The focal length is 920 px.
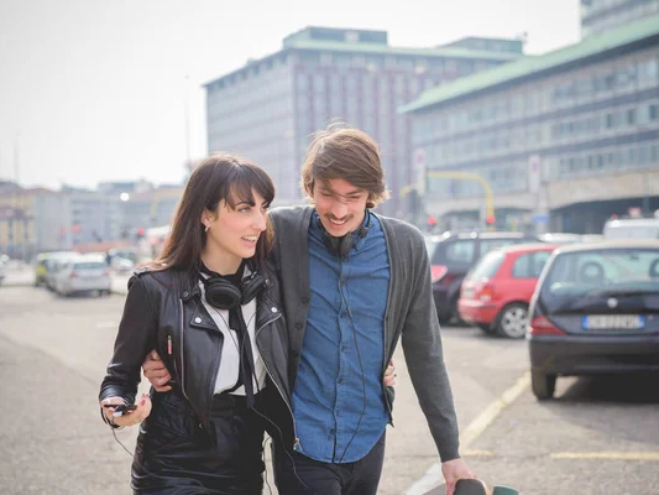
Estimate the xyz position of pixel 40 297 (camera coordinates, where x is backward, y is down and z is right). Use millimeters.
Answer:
(-34877, 1885, -10888)

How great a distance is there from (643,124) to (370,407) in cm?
6174

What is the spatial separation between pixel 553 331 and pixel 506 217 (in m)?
68.0

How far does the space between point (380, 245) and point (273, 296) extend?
15.0 inches

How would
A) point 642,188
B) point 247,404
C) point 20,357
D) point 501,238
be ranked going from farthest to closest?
point 642,188
point 501,238
point 20,357
point 247,404

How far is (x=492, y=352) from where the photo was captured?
1268cm

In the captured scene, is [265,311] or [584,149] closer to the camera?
[265,311]

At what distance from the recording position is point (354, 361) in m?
2.76

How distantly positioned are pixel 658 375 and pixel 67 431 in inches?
199

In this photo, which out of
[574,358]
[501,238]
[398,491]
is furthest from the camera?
[501,238]

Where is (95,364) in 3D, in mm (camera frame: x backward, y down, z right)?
(-12481, 1575, -3149)

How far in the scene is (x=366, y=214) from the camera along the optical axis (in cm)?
291

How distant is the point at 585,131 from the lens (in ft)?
218

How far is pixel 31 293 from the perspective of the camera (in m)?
38.5

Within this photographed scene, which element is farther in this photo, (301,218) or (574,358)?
(574,358)

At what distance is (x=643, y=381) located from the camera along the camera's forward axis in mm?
9426

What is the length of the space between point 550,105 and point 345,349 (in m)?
70.7

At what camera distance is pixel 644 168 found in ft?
197

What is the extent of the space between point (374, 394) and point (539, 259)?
12168 millimetres

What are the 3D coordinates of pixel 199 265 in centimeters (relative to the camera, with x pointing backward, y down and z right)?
(-280, 5, -39)

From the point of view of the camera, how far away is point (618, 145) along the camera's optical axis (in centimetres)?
6277

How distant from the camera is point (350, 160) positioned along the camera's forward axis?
8.95ft

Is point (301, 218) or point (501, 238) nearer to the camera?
point (301, 218)
